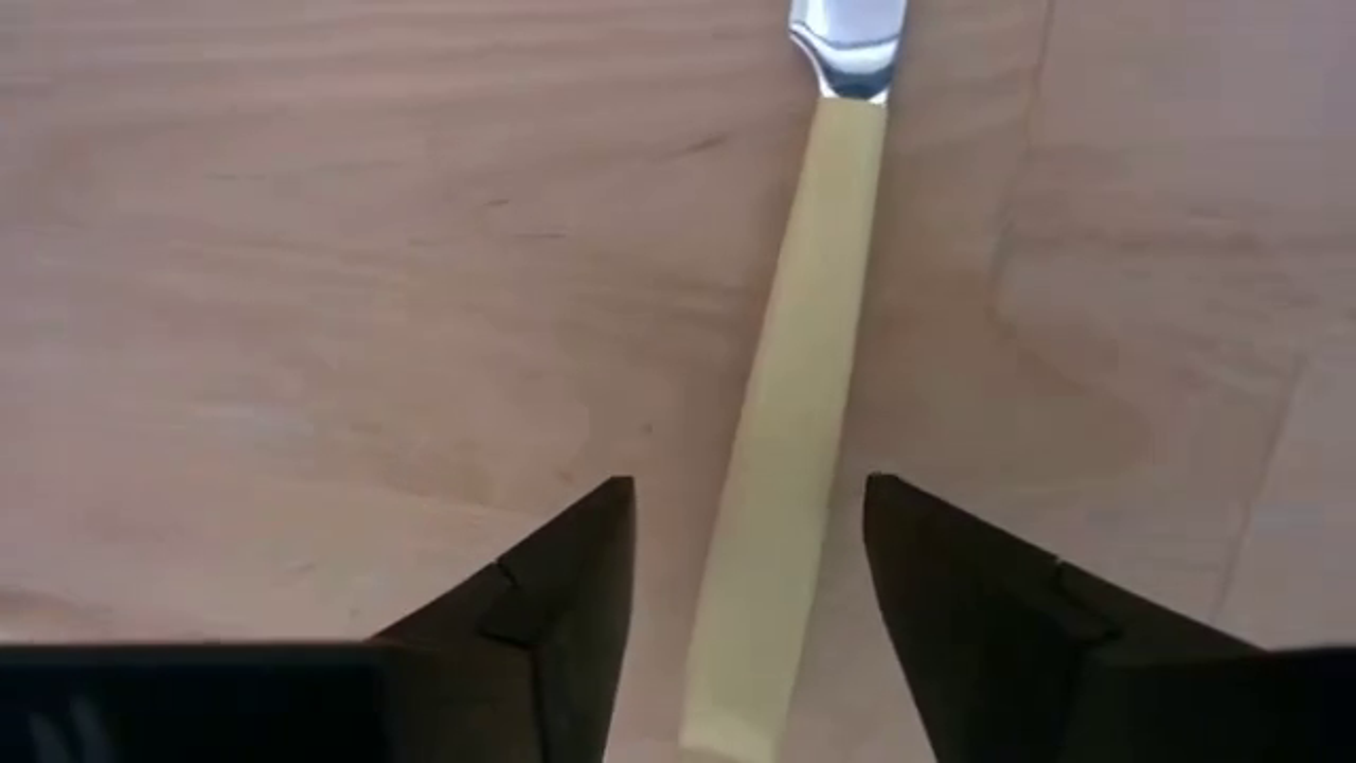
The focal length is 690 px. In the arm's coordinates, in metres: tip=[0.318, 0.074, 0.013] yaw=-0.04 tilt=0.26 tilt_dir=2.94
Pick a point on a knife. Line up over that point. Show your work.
Knife: at (759, 575)
Where the gripper would land: (756, 479)
Offset right in the image ≈ 0.001 m
Offset up in the image ≈ -0.017 m
Image right, in the arm's axes = (cos(yaw), sin(yaw)) = (cos(-0.04), sin(-0.04)) = (0.999, -0.040)
Image up, in the arm's axes = (-sin(yaw), cos(yaw)) = (0.040, 0.999)
Move = offset right * image right + offset up * image up = 0.001 * (0.999, -0.040) + (-0.017) * (0.040, 0.999) = (0.000, -0.017) m
New position = tip + move = (0.318, 0.074) + (0.000, -0.017) = (0.318, 0.057) m
Distance to move = sqrt(0.000^2 + (-0.017)^2) = 0.017 m
Lined up already (within 0.02 m)? 0.017 < 0.02, so yes
